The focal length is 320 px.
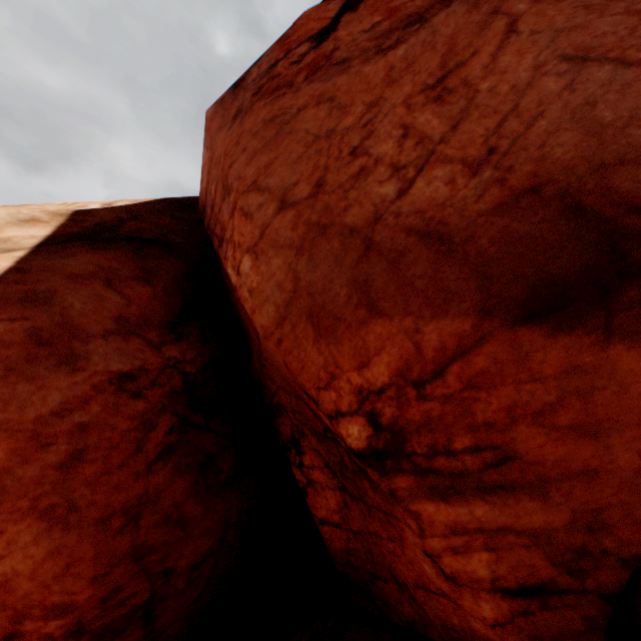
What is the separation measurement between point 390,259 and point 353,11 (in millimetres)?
4521

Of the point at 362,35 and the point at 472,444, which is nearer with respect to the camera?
the point at 472,444

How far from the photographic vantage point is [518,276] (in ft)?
10.0

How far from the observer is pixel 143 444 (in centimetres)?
496

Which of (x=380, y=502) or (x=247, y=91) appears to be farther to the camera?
(x=247, y=91)

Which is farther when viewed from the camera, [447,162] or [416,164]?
[416,164]

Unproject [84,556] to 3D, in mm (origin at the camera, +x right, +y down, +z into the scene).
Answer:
(-3096, 3096, 4207)

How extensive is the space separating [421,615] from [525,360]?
14.6 ft

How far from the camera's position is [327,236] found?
172 inches

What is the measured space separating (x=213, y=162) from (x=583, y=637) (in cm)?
861

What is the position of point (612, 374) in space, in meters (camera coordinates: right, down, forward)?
(2.50, 0.46, 2.75)

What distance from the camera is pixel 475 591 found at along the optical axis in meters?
3.54

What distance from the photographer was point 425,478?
360 centimetres

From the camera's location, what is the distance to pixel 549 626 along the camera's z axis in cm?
345

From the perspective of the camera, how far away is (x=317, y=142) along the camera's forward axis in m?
4.72

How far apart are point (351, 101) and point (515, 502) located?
5.45 metres

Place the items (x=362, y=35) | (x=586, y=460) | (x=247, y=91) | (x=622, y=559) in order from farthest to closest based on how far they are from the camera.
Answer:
1. (x=247, y=91)
2. (x=362, y=35)
3. (x=622, y=559)
4. (x=586, y=460)

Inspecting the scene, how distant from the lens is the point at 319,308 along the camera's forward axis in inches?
165

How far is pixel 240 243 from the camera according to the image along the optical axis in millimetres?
5023

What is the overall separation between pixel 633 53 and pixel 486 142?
1.25m

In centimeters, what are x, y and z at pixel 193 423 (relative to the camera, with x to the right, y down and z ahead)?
(-227, 184, 573)

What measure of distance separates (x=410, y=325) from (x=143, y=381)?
13.9 feet

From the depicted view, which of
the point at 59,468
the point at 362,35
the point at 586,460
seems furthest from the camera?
the point at 362,35
